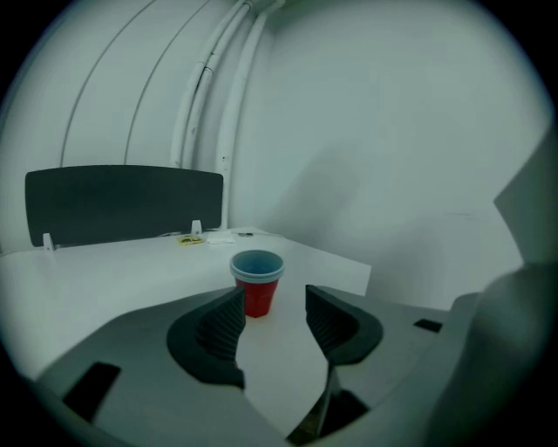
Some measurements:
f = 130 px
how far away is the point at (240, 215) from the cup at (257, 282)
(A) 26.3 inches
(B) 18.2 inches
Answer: A
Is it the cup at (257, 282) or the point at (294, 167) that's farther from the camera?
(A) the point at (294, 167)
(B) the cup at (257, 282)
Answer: A
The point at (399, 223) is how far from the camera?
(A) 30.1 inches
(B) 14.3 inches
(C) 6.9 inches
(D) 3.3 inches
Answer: B
